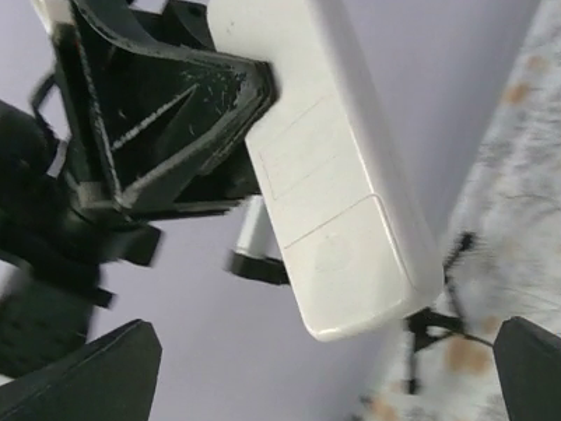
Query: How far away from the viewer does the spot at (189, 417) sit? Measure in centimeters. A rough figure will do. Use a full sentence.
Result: The estimated depth of the spot at (189, 417) from the camera is 82 cm.
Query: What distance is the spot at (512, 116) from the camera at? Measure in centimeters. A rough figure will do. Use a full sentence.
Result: Seen from the camera, the spot at (512, 116) lies at a depth of 68 cm.
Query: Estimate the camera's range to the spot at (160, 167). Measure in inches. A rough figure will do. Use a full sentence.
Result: The spot at (160, 167) is at a depth of 9 in.
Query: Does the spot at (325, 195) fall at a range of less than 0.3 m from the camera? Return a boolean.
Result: true
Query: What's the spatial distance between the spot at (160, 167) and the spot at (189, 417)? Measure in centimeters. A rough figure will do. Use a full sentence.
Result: The spot at (160, 167) and the spot at (189, 417) sit about 67 cm from each other.
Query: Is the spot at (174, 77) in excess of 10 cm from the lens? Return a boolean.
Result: true
